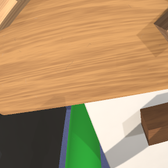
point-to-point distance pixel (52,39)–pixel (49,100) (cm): 9.4
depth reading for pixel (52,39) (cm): 21.6
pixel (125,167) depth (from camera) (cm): 35.6
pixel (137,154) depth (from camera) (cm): 33.2
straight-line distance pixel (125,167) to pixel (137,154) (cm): 5.1
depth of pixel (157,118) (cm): 24.0
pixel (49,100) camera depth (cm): 26.2
